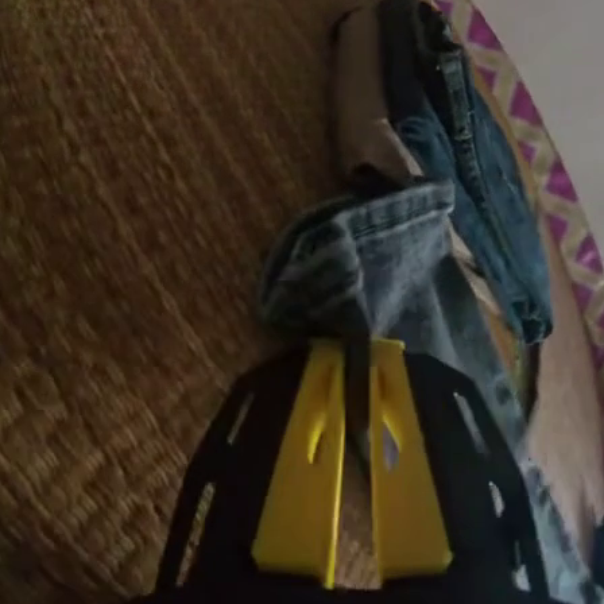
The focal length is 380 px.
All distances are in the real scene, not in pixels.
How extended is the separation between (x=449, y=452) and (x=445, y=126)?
0.247 metres

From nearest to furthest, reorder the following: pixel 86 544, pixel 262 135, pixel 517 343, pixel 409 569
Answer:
1. pixel 409 569
2. pixel 86 544
3. pixel 262 135
4. pixel 517 343

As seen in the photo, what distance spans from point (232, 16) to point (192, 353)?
0.732ft

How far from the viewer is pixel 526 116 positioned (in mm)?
1373

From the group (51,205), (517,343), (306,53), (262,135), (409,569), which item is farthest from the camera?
(517,343)

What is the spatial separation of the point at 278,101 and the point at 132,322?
0.166m

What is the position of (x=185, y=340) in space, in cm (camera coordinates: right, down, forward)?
(-4.0, 1.2, 12.7)

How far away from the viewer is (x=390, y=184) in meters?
0.208

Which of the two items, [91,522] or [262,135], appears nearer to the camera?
[91,522]

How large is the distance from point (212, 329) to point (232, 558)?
0.288 ft

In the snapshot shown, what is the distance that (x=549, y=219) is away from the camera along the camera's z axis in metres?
1.518

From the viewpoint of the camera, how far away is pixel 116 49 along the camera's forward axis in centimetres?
14.3

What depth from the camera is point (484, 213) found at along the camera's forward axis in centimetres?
30.0

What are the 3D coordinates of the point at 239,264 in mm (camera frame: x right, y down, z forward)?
(-26, -15, 156)

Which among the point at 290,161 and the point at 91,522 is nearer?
the point at 91,522

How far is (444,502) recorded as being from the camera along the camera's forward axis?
0.065 metres

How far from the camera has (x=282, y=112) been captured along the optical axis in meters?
0.215

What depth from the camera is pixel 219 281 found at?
0.479ft

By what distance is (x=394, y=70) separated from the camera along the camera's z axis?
0.797 feet

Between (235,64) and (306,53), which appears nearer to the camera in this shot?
(235,64)

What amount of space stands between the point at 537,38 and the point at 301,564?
188.3 cm

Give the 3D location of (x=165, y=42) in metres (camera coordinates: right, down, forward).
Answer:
(-0.073, -0.131, 0.165)
